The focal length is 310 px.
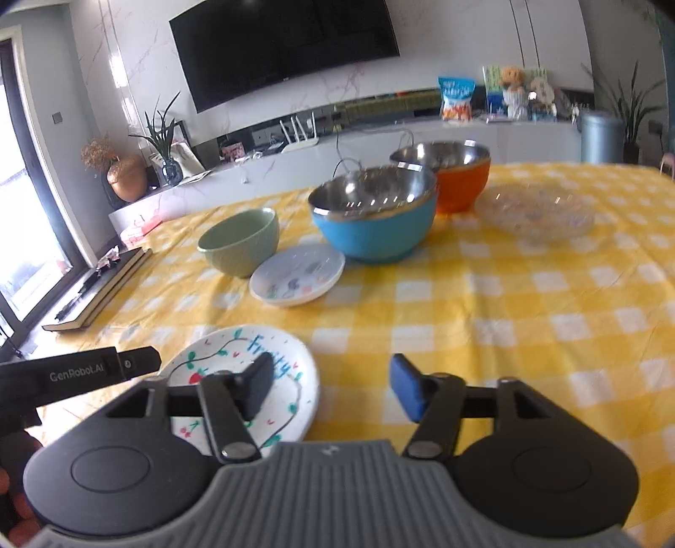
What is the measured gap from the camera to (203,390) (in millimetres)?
81

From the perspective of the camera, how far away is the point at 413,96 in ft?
4.808

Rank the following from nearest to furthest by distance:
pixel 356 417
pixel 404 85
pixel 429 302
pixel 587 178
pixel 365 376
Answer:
pixel 356 417
pixel 365 376
pixel 429 302
pixel 587 178
pixel 404 85

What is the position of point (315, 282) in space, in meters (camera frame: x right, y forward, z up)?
(-0.016, 0.303, 0.002)

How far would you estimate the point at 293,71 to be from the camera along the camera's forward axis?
138.1cm

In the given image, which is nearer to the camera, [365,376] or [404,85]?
[365,376]

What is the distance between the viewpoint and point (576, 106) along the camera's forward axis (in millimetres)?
1118

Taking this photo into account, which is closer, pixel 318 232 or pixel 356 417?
pixel 356 417

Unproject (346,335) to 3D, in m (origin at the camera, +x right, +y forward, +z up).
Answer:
(0.011, 0.240, -0.039)

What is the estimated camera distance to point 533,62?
1.126 metres

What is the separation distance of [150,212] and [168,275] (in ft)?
6.086

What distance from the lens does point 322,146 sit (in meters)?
1.466

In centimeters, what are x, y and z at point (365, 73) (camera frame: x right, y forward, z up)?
(17.6, 140.5, 112.6)

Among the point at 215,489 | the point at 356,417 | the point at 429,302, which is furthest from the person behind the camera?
the point at 429,302

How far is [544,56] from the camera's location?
1.077 m

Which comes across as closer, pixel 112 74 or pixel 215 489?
pixel 215 489

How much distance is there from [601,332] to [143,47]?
250.9 cm

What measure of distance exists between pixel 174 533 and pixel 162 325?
0.328 metres

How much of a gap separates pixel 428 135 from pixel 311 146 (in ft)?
1.899

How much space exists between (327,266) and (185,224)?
435 mm

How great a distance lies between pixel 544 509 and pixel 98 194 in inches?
110.55

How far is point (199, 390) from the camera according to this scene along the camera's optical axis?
0.083 m

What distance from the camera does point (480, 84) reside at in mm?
1303
